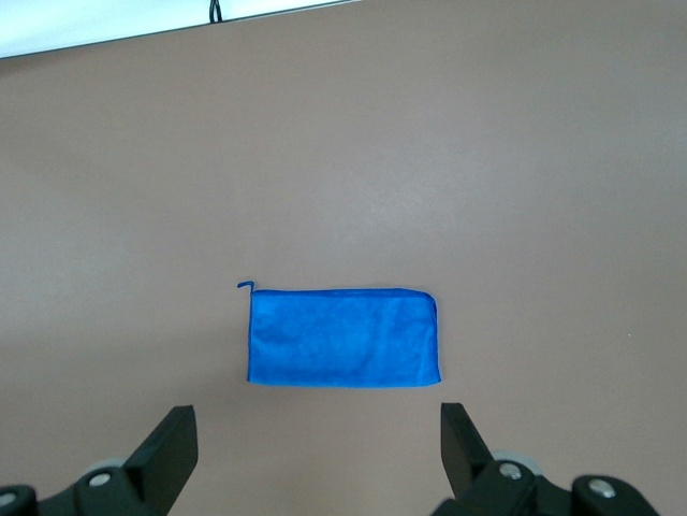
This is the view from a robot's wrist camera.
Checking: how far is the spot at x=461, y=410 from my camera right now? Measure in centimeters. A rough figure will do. Roughly 14 centimeters.
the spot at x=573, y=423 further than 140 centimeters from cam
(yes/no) No
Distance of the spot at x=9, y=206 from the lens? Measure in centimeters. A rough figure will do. Looks like 66 centimeters.
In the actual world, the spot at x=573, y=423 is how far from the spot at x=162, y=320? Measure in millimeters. Looks like 676 millimeters.
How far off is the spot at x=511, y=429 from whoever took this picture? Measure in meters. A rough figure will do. Maybe 0.66 meters.
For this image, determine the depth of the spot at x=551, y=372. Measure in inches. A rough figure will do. Roughly 26 inches.
